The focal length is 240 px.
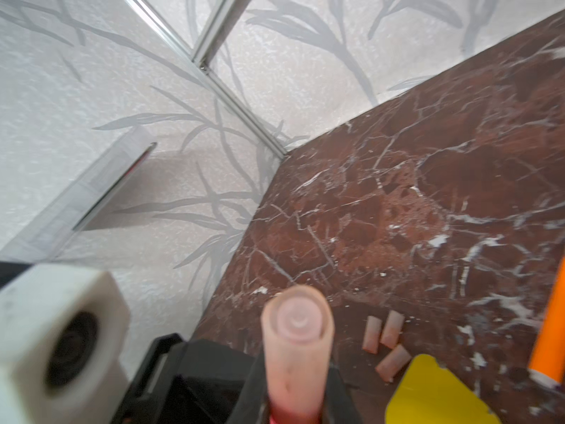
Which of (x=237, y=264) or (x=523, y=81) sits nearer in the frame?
(x=523, y=81)

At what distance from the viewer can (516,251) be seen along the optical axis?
22.5cm

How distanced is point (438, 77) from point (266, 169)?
57.5 cm

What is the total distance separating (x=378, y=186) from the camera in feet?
1.380

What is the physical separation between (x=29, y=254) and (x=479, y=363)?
68.2cm

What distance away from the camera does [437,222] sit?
301 mm

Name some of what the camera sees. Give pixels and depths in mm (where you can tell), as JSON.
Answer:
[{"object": "cap", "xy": [297, 330]}, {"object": "yellow toy shovel", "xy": [438, 392], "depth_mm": 196}]

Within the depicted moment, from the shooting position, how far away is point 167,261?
665 millimetres

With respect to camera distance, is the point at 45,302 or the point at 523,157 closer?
the point at 45,302

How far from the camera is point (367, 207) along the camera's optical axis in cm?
41.1

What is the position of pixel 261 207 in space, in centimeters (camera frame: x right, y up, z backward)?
(-6.5, 1.2, -75.3)

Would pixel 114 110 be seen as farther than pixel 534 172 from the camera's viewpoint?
Yes

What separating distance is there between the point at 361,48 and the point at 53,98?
70.9 centimetres

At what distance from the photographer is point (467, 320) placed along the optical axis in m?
0.224

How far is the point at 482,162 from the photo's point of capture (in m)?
0.301

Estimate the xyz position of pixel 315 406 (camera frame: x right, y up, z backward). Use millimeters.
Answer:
(9, -49, -64)

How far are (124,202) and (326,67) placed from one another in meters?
0.606

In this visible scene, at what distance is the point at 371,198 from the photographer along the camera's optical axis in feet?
1.368
